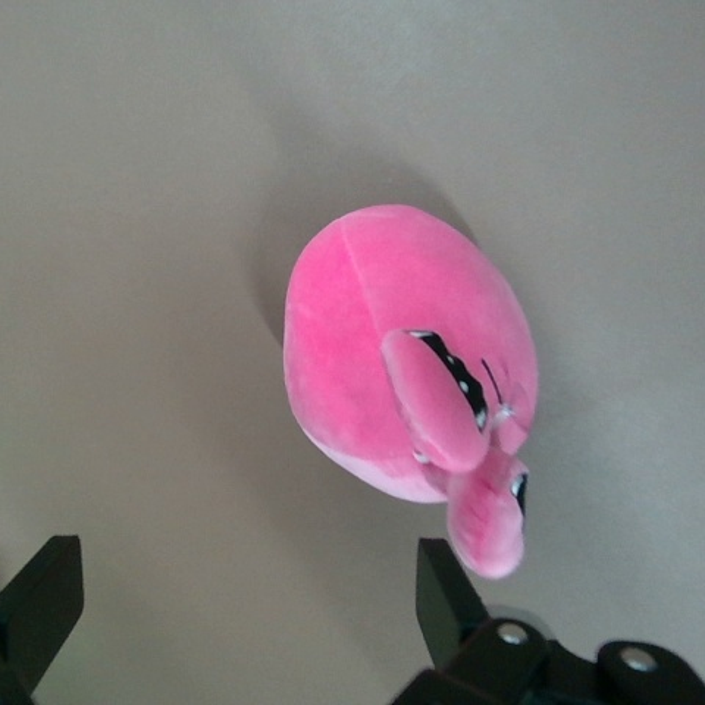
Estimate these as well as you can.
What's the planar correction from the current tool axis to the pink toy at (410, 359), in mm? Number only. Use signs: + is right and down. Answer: (+59, -56)
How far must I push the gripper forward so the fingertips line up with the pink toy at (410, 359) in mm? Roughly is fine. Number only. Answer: 67
